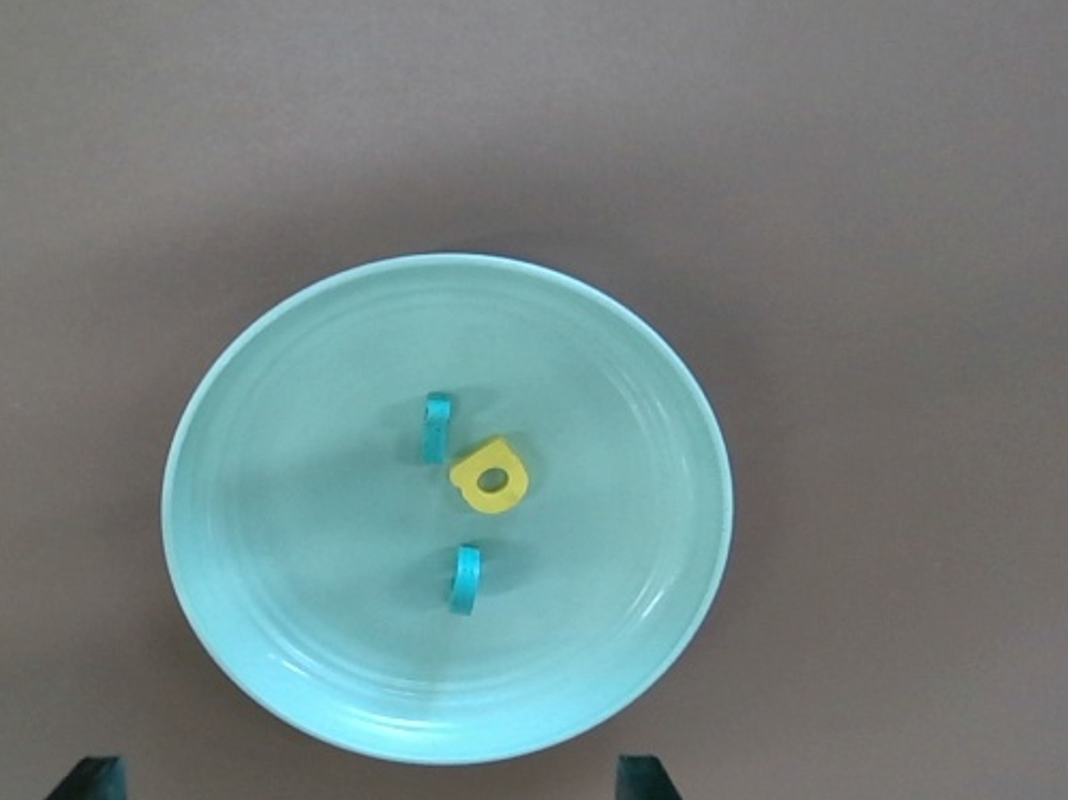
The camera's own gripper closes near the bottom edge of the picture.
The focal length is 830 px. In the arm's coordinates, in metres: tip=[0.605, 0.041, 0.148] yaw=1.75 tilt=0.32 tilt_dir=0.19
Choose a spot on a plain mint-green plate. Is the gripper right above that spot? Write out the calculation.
Plain mint-green plate: at (313, 535)
Going straight down, the gripper lands at: (394, 468)
Error right in the picture ≈ -0.031 m
Error up in the picture ≈ -0.026 m
Picture right, in the arm's axes = (cos(yaw), sin(yaw)) = (cos(1.75), sin(1.75)) = (-0.178, 0.984)
Picture up, in the arm's axes = (-sin(yaw), cos(yaw)) = (-0.984, -0.178)
Move = error right × picture right + error up × picture up = -0.031 × (-0.178, 0.984) + (-0.026) × (-0.984, -0.178) = (0.031, -0.026) m
New position = tip + move = (0.605, 0.041) + (0.031, -0.026) = (0.636, 0.015) m
Distance to move = √(0.031² + (-0.026)²) = 0.040 m
Lined up (within 0.02 m)? 0.040 ≥ 0.02, so no
